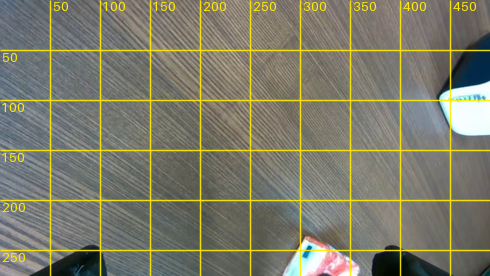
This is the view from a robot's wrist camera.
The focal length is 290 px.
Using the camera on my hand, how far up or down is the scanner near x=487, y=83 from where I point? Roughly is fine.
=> Nudge it 1 centimetre up.
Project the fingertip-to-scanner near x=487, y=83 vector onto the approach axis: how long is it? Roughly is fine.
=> Estimated 25 centimetres.
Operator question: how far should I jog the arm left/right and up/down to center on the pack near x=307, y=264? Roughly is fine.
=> Approximately 6 centimetres to the right and 14 centimetres down.
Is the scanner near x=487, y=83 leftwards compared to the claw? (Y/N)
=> N
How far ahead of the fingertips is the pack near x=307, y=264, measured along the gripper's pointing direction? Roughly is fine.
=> I'd say 13 centimetres.
